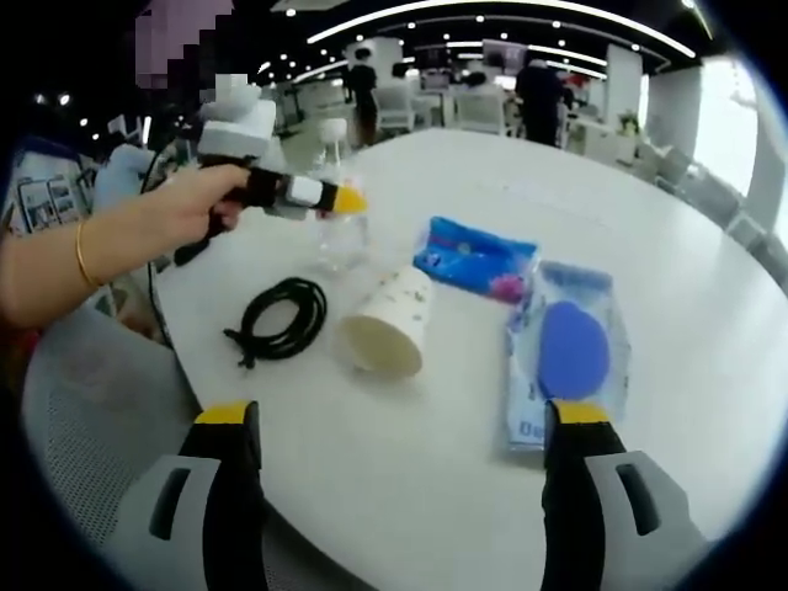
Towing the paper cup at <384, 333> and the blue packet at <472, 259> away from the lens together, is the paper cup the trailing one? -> yes
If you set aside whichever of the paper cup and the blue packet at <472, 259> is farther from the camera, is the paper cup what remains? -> yes
